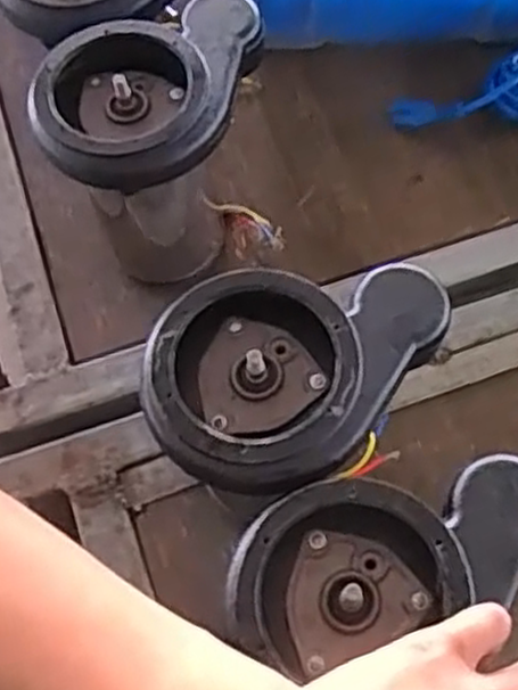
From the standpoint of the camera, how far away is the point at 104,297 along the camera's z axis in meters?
0.69

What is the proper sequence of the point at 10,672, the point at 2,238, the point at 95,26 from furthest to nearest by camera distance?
1. the point at 2,238
2. the point at 95,26
3. the point at 10,672

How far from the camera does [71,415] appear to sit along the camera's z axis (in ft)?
2.10

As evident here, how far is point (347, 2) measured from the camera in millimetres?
743

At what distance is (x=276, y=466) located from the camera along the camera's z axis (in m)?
0.43

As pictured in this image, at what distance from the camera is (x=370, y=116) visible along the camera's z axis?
0.75 meters

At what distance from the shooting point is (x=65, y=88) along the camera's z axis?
57.5cm

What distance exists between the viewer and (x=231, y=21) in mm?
559

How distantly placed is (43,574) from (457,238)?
1.658 feet

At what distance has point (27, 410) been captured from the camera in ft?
2.11

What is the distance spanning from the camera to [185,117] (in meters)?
0.53

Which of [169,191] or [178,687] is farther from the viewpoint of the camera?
[169,191]

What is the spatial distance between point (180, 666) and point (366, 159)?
0.54 m

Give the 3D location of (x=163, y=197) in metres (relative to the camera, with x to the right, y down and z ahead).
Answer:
(-0.081, -0.128, 0.730)

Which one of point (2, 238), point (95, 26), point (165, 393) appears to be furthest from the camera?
point (2, 238)

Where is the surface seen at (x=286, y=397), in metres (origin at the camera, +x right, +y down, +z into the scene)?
(0.015, 0.028, 0.458)

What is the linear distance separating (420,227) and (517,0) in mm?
245

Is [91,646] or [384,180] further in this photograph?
[384,180]

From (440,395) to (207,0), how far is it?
33.1 centimetres

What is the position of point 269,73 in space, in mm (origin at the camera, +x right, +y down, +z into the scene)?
(10, -256, 784)

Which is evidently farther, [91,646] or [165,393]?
[165,393]

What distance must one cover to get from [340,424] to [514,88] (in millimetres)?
429

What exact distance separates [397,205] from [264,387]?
1.041ft
